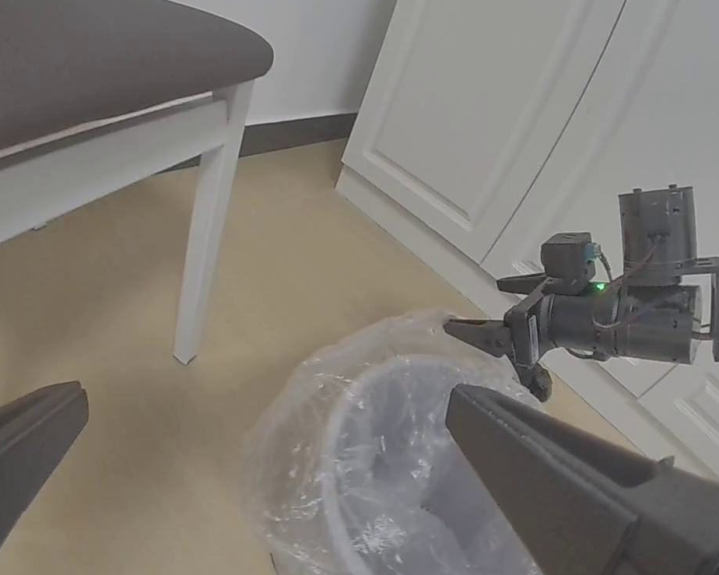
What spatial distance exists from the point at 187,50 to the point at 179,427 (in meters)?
0.443

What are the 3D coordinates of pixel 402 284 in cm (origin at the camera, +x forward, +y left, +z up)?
(84.1, -8.8, 0.6)

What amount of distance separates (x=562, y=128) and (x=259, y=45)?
1.836ft

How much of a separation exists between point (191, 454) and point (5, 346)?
0.292 metres

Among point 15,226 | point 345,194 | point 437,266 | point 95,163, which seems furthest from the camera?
point 345,194

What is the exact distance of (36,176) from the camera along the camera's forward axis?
155 mm

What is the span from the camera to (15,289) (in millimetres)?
472

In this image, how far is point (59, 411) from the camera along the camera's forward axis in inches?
2.97

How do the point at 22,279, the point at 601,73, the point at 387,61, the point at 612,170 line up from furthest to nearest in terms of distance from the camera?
the point at 387,61, the point at 612,170, the point at 601,73, the point at 22,279

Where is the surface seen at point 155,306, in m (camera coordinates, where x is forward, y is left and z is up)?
(0.573, 0.308, -0.038)

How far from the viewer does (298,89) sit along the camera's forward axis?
942 millimetres

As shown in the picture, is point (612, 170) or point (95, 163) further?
point (612, 170)

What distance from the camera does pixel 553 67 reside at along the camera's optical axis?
58.8 cm

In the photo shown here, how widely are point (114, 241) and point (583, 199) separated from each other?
0.809 meters

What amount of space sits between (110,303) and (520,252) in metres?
0.714

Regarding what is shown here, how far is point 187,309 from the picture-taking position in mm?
457

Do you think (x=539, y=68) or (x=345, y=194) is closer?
(x=539, y=68)

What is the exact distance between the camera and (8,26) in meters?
0.143

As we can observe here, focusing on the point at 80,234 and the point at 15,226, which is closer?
the point at 15,226

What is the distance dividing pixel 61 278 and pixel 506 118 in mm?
798

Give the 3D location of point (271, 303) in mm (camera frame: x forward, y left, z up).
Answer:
(674, 146, -29)

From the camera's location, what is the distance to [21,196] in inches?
6.04

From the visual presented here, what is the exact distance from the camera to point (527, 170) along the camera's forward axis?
689 mm
